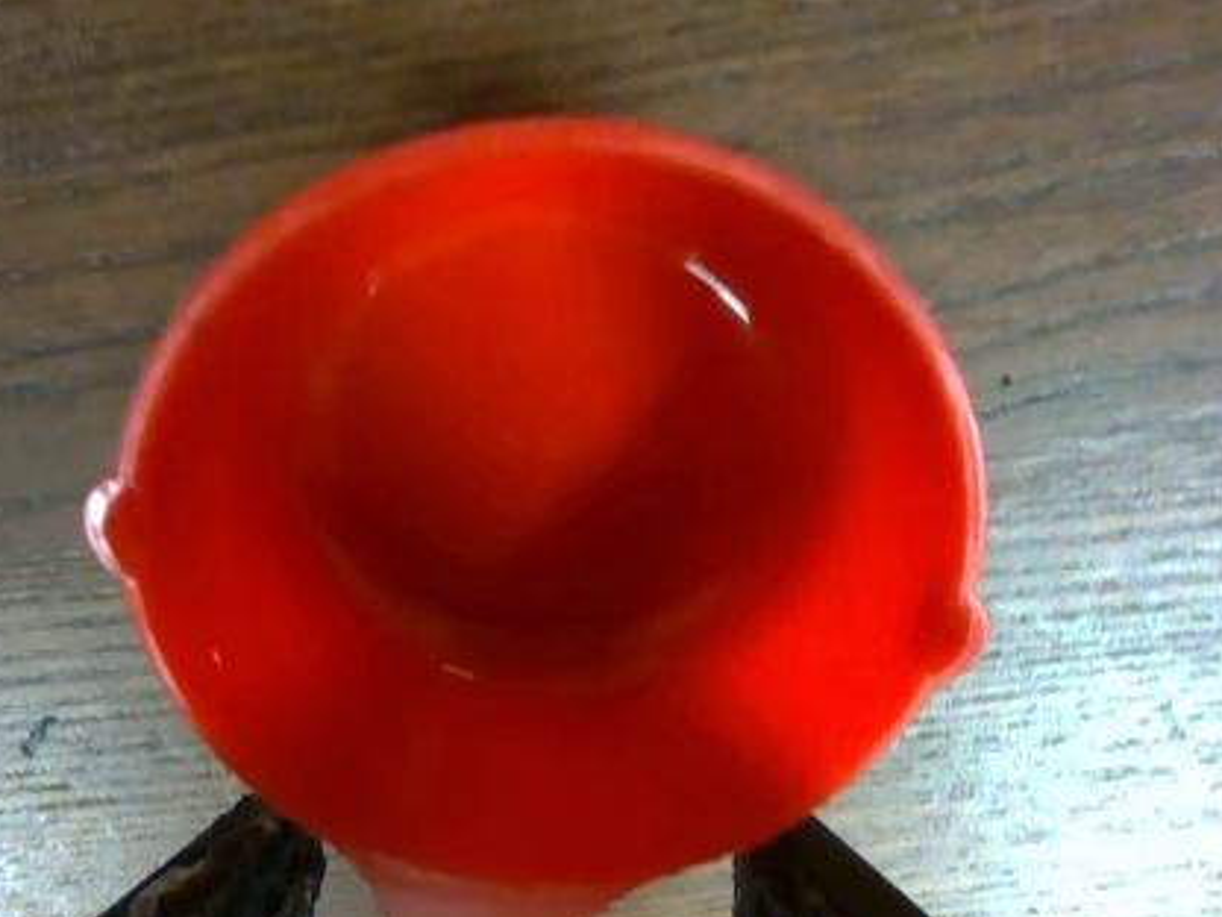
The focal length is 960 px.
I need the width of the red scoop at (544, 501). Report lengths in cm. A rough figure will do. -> About 6 centimetres.
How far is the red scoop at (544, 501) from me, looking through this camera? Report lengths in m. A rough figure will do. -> Estimated at 0.09 metres.
